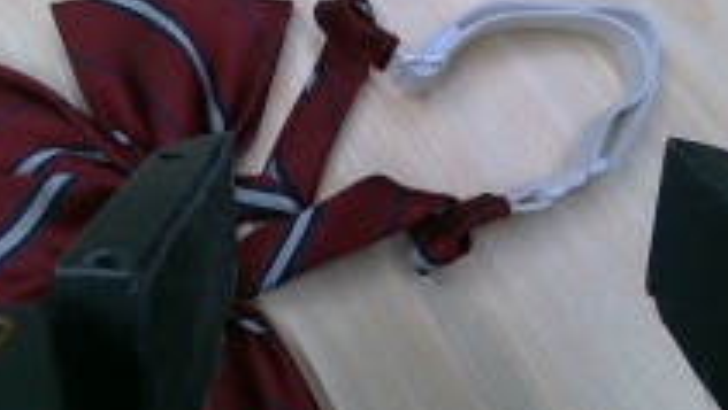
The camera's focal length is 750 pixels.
### Tell me how far it is between pixel (446, 67) and pixel (574, 111). Answer in inches.
Best guess: 1.5 inches.

### Pixel (184, 53) and pixel (115, 12): distance in inches?
roughly 0.8 inches

### What's the z-distance of pixel (22, 194) from the camera in inches?
Roughly 6.9 inches from the viewpoint.

### Compute the depth of pixel (446, 67) in camera coordinates. Answer in inches.
Depth: 6.9 inches.

### What's the z-distance of pixel (115, 12) from the camera in inches?
Its depth is about 7.1 inches.

### Please report the distance between the lens and pixel (184, 53). Answer in inches.
Somewhere near 6.9 inches.

### I'd like the distance from the camera to pixel (539, 301). Answer in inches.
7.1 inches or so.

### Can you estimate how far pixel (22, 194) is from pixel (533, 46) in inches?
It comes to 5.2 inches.

